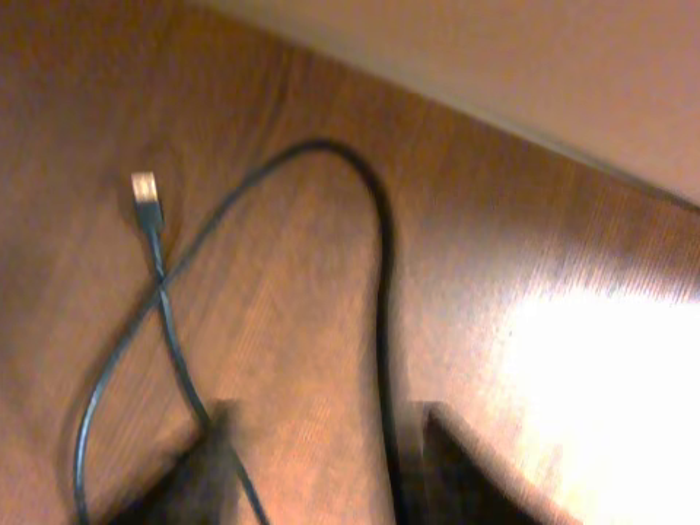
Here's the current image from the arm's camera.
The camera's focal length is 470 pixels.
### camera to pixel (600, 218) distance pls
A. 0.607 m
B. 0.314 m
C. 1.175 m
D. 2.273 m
B. 0.314 m

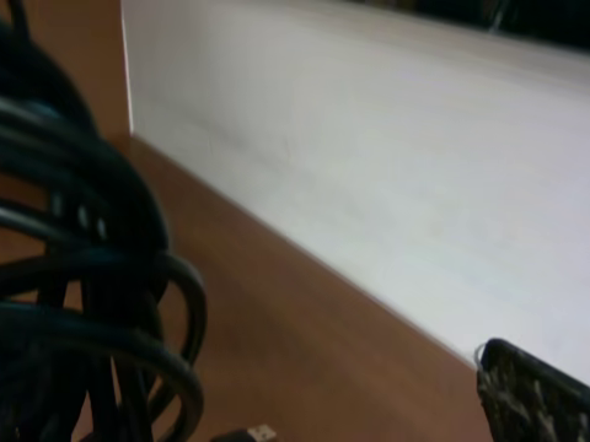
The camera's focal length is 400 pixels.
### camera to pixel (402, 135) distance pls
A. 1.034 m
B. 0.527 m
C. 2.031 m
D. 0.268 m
B. 0.527 m

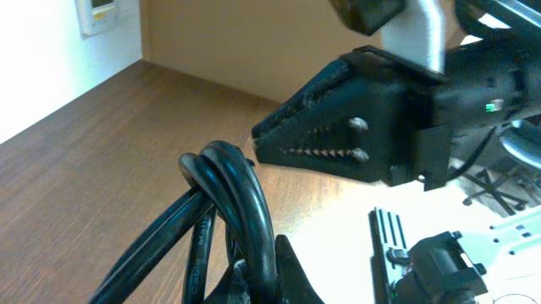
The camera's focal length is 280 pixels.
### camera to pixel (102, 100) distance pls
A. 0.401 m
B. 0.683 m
B. 0.683 m

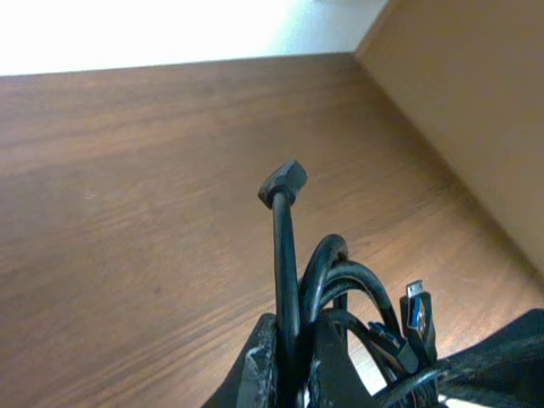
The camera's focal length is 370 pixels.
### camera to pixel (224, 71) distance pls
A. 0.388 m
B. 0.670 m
B. 0.670 m

